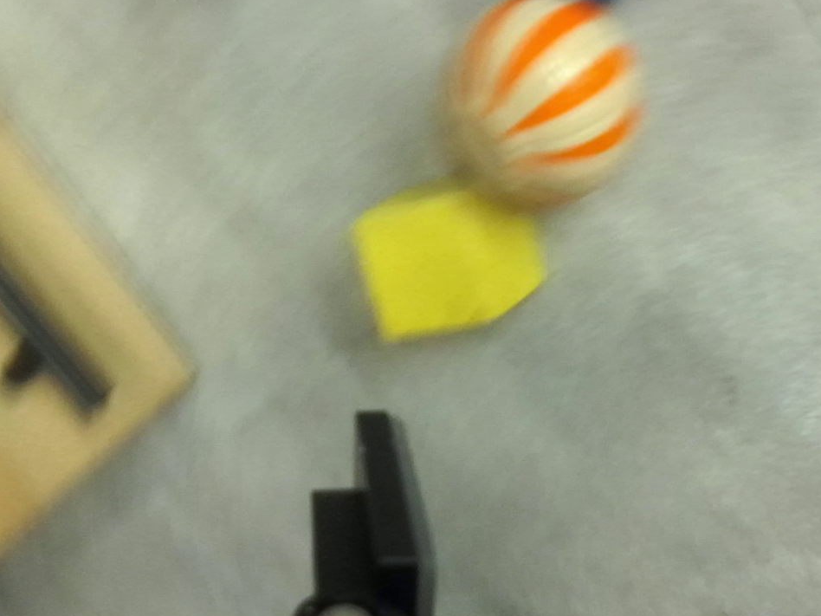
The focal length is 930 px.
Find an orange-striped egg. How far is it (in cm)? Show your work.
Position in the image: (542, 83)
Opposite edges: (460, 55), (627, 138)
Size in pixels = sqrt((627 - 460)^2 + (138 - 55)^2) = 186 px
Physical size: about 4.9 cm
Depth = focal length * physical size / size in pixels = 930 * 4.9 / 186 = 24.5 cm
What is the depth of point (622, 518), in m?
0.332
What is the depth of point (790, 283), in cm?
26.7
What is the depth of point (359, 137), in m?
0.306
